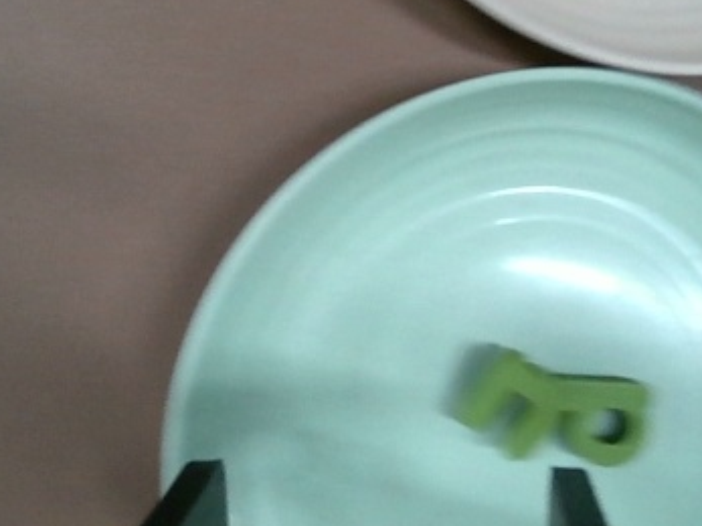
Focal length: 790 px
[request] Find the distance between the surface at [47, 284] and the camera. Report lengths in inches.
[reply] approx. 8.4 in
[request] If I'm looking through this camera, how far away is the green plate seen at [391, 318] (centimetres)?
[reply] approx. 21.5 cm
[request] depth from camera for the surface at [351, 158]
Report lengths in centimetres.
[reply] approx. 19.8 cm
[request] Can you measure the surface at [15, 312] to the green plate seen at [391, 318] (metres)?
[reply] approx. 0.098 m
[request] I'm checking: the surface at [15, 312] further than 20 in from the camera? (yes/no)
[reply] no
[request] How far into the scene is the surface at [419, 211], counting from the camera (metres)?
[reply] approx. 0.211 m
